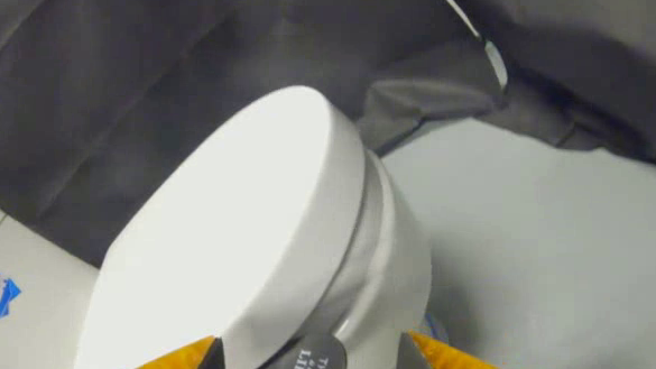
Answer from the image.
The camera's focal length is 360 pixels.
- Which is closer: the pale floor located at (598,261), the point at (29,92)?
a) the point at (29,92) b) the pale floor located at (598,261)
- b
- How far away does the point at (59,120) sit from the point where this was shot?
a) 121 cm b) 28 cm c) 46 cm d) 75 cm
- d
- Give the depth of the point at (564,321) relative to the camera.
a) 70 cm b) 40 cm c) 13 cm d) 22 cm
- b
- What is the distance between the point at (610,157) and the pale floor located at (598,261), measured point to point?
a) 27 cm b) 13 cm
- a
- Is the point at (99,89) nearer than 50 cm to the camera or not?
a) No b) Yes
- a
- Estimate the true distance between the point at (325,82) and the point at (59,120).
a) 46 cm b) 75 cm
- b
